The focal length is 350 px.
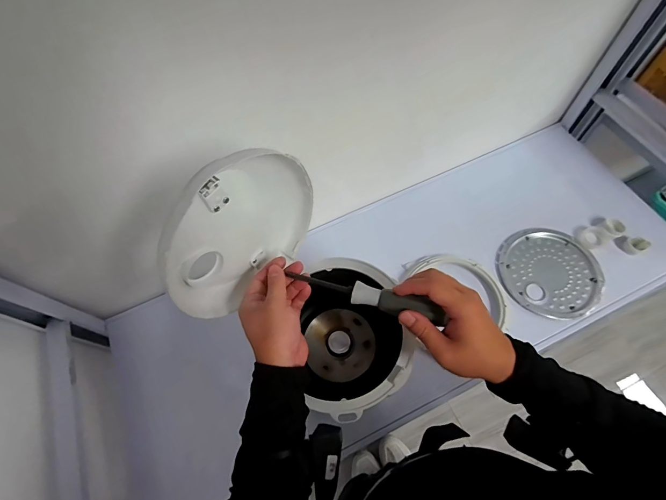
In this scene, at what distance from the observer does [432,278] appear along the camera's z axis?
1.244 feet

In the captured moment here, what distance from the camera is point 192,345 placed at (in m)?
0.698

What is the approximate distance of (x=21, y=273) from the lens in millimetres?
496

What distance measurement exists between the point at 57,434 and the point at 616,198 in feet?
3.827

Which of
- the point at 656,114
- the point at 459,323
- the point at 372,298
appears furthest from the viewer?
the point at 656,114

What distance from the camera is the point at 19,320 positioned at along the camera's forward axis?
0.529 metres

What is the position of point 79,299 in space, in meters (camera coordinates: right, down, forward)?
(-0.429, 0.083, 0.592)

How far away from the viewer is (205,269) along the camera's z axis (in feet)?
1.304

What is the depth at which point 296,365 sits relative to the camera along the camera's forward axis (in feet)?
1.262

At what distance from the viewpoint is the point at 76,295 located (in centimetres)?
58.3

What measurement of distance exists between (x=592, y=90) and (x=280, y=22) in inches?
27.67

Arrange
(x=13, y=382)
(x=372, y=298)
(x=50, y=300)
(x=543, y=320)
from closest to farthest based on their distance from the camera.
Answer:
(x=372, y=298), (x=13, y=382), (x=50, y=300), (x=543, y=320)

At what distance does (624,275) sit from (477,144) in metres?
0.486

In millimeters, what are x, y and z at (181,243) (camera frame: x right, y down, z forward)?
(-160, -7, 369)

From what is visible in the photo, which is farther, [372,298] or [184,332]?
[184,332]

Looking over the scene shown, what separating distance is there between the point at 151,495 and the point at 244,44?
84.4 centimetres

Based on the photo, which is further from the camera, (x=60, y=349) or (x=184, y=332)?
(x=184, y=332)

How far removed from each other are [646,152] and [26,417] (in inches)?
50.57

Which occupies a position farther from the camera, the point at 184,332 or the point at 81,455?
the point at 184,332

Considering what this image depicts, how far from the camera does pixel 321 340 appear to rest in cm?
55.9

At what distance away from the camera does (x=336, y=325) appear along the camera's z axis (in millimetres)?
572

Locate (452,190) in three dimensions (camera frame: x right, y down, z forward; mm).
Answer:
(286, -143, 837)

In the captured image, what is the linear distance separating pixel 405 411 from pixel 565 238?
19.13 inches
